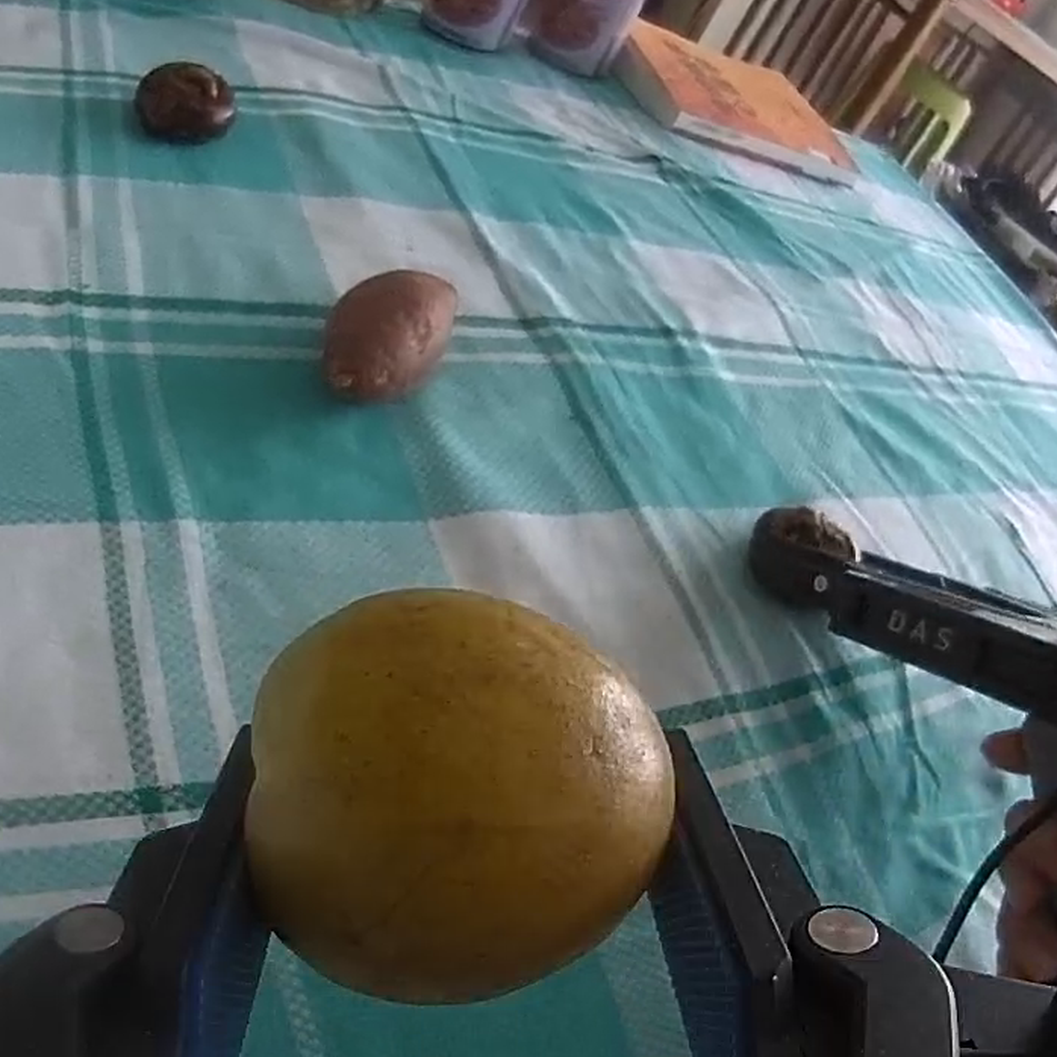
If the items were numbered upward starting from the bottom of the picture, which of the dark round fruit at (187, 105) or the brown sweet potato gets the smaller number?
the brown sweet potato
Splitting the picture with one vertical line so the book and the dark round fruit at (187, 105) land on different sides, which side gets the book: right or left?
right
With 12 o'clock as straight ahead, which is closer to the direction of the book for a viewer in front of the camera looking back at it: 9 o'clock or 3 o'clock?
9 o'clock
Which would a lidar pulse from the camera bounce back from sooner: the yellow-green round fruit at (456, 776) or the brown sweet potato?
the yellow-green round fruit
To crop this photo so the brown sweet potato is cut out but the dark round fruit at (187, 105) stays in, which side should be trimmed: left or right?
right
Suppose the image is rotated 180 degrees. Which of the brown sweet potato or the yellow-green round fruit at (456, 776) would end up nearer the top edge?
the yellow-green round fruit
